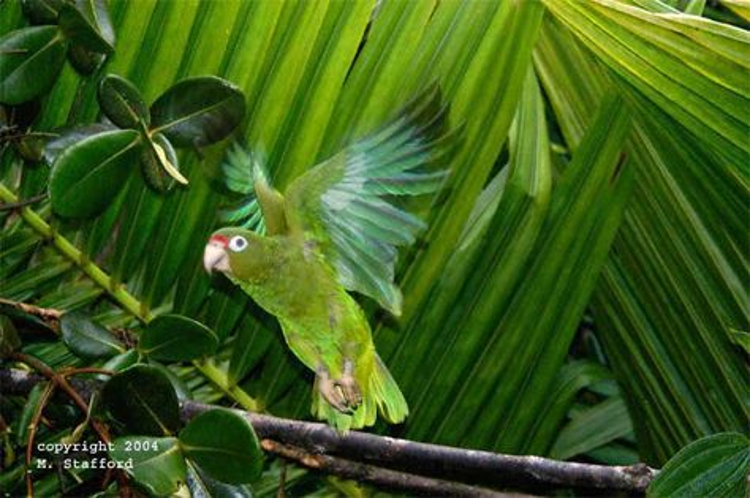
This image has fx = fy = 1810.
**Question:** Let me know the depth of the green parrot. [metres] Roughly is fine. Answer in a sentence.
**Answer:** The range from the camera to the green parrot is 1.8 m.

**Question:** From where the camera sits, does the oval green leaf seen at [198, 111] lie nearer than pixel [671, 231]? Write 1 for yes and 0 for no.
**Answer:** 1

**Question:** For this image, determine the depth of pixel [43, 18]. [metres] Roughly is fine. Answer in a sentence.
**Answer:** The camera sees pixel [43, 18] at a depth of 2.1 m.

